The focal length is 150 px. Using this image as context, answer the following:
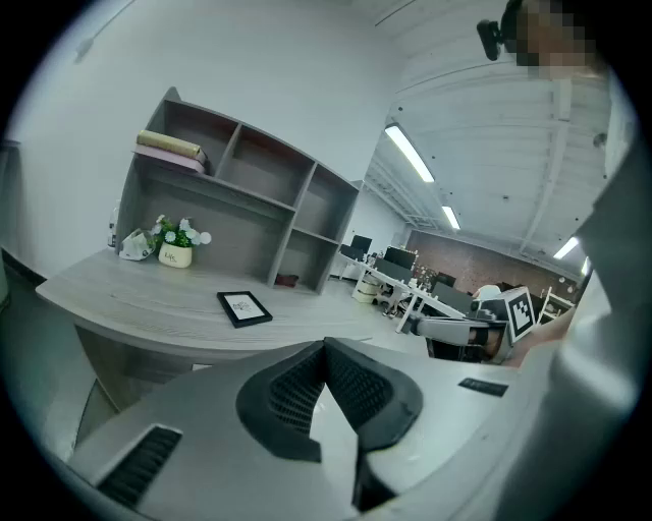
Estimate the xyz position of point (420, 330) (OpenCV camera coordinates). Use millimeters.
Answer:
(125, 94, 177)

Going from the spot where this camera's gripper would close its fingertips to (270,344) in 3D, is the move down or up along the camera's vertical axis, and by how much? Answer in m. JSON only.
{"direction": "down", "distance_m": 0.151}

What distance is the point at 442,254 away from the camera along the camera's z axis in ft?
14.558

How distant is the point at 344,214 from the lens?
2.491 feet

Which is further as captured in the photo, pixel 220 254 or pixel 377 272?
pixel 377 272

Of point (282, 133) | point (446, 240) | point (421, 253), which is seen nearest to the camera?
point (282, 133)

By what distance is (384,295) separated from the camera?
11.993 ft

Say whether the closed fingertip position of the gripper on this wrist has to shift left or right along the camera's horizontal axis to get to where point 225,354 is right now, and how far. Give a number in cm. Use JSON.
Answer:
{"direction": "left", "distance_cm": 22.1}

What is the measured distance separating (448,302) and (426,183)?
237.6cm

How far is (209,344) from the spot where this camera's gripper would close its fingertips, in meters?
0.315

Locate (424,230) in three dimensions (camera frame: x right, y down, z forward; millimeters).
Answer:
(3582, -1096, 5039)

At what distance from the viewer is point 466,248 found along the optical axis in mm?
3883

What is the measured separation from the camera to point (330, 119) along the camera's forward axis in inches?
25.18

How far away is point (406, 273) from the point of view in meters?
2.448

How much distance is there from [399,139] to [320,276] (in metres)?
1.984

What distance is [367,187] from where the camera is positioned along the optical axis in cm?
376.0

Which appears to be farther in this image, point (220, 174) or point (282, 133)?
point (282, 133)

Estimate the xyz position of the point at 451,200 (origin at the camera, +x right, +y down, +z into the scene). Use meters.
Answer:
(2.919, -1.389, 2.872)

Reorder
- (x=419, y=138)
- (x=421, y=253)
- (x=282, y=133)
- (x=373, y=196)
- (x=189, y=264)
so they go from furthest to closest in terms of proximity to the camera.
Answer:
(x=421, y=253) > (x=373, y=196) > (x=419, y=138) > (x=282, y=133) > (x=189, y=264)

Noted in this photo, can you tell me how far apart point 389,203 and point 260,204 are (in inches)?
167.19

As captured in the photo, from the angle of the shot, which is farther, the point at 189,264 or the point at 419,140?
the point at 419,140

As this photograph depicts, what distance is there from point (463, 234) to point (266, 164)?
5.801 meters

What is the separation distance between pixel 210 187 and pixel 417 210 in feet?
15.511

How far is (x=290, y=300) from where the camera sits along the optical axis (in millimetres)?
595

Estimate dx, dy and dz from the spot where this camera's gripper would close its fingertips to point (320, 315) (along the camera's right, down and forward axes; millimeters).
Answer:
(-32, 160, 454)

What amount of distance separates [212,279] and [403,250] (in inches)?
109.40

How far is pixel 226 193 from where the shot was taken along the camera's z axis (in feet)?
1.735
